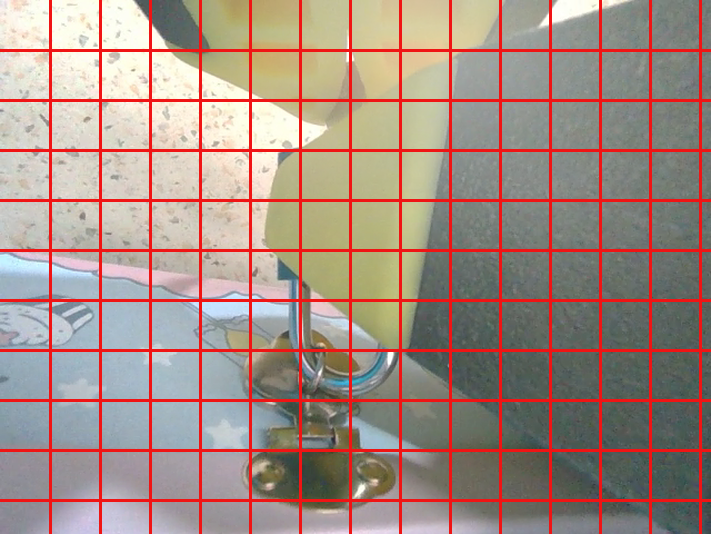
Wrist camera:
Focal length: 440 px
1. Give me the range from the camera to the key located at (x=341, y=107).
8.1 centimetres
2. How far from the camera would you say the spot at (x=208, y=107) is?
15.2 centimetres
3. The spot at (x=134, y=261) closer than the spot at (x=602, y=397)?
Nope
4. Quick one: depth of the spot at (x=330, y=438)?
7.8 centimetres
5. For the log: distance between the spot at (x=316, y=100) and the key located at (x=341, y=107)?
0.5 centimetres
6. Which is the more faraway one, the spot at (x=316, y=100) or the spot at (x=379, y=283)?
The spot at (x=316, y=100)
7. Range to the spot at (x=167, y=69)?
14.7 centimetres
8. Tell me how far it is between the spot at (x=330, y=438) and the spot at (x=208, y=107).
12.3 centimetres
